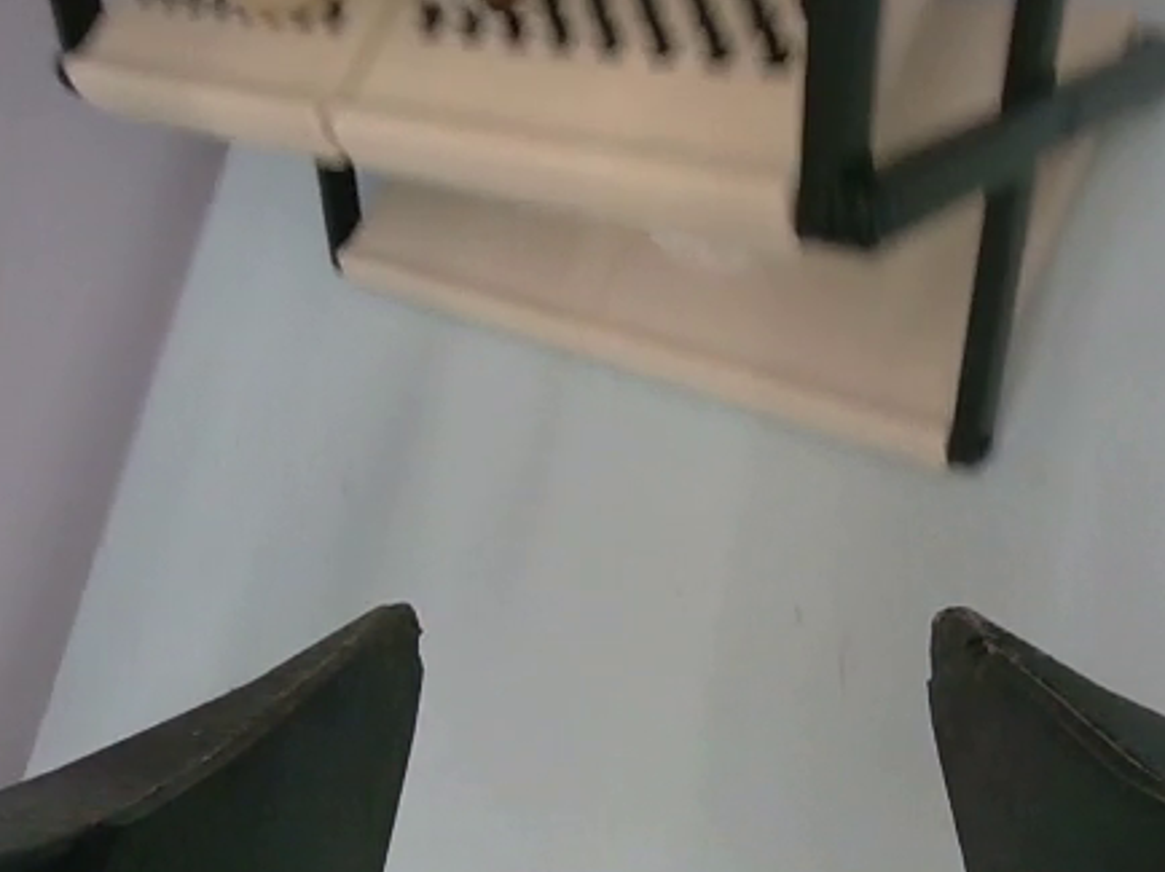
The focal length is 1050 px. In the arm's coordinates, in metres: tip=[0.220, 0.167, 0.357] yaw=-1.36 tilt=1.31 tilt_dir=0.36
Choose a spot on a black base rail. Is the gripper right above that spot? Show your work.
Black base rail: pixel (860, 202)
Where the gripper would land: (1075, 828)
Gap right in the image ≈ -0.002 m
Gap up in the image ≈ 0.156 m
Image right, in the arm's axes = (cos(yaw), sin(yaw)) = (cos(-1.36), sin(-1.36)) = (0.209, -0.978)
Image up, in the arm's axes = (-sin(yaw), cos(yaw)) = (0.978, 0.209)
Move = gap right * image right + gap up * image up = -0.002 * (0.209, -0.978) + 0.156 * (0.978, 0.209) = (0.152, 0.035) m
New position = tip + move = (0.220, 0.167) + (0.152, 0.035) = (0.372, 0.202) m
Length of the move = sqrt(0.152^2 + 0.035^2) = 0.156 m
Lined up (within 0.02 m)? 0.156 >= 0.02, so no
